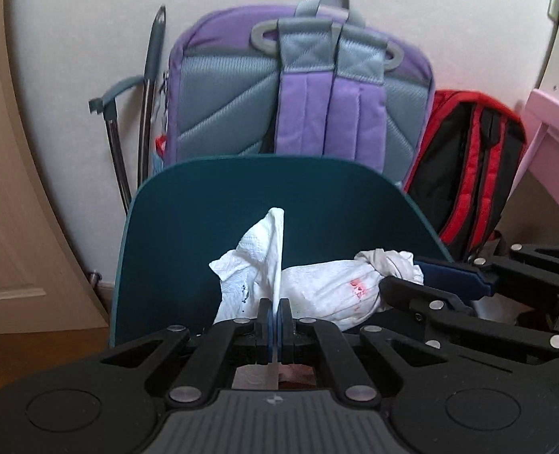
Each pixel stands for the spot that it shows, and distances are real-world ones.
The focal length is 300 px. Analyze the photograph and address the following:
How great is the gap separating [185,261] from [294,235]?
116 mm

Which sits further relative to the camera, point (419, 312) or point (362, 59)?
point (362, 59)

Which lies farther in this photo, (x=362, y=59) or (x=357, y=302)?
(x=362, y=59)

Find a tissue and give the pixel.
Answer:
(253, 272)

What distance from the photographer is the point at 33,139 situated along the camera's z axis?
42.8 centimetres

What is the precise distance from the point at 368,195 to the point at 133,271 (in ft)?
0.70

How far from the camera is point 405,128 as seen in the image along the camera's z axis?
0.31m

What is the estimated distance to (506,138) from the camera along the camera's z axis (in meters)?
0.42

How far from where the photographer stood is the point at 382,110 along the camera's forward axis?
26.7 cm

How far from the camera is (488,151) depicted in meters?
0.43

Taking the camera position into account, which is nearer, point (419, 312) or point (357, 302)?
point (419, 312)

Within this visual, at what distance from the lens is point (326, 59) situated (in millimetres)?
244

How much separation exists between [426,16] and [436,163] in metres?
0.25

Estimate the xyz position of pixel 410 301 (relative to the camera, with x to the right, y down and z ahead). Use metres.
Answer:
(0.067, 0.038, 0.140)

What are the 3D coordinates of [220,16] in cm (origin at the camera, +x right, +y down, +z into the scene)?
(-5.2, -19.2, 22.0)

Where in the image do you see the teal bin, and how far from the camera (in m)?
[205,224], 0.281 m

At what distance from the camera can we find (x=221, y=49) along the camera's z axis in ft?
0.78

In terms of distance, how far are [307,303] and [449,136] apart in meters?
0.42

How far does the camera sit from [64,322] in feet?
2.25
